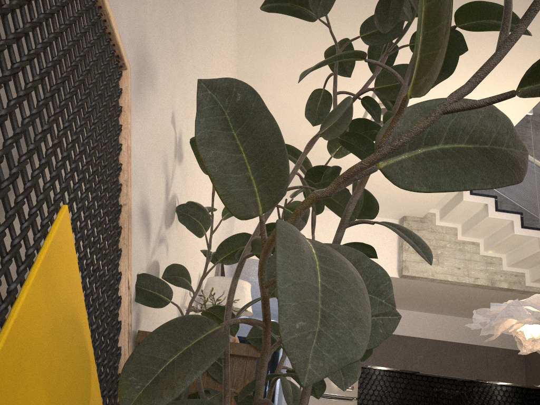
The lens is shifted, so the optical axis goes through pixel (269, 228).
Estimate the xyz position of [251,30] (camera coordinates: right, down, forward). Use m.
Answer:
(-0.13, -1.47, 3.46)

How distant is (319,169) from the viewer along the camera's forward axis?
1525 millimetres

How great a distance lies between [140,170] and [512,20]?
1008 millimetres

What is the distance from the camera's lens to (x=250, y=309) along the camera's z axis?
10.4 ft

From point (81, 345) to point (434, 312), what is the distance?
7.98 meters

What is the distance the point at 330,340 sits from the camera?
15.5 inches

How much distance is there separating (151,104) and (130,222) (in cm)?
69

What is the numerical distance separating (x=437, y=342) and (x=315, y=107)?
6.78 m

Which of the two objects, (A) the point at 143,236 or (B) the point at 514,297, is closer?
(A) the point at 143,236

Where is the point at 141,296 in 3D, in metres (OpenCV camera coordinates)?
(-0.42, 0.22, 1.53)

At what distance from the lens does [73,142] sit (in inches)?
22.6

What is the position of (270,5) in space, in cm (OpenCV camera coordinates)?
(0, -73, 152)

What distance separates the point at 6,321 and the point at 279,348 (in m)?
1.15

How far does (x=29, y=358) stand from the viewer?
400 mm

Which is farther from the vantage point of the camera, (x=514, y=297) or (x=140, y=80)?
(x=514, y=297)

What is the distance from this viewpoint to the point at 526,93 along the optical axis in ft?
1.52

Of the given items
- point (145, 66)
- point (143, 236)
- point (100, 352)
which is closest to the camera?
point (100, 352)

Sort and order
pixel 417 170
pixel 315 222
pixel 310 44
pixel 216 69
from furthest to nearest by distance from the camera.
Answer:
pixel 310 44 > pixel 216 69 > pixel 315 222 > pixel 417 170

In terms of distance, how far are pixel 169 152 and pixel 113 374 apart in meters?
1.16

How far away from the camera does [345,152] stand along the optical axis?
1.57 m

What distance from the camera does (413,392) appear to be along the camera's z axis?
24.5 ft

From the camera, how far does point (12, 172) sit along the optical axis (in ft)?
1.35

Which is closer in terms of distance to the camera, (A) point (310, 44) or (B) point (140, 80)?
(B) point (140, 80)
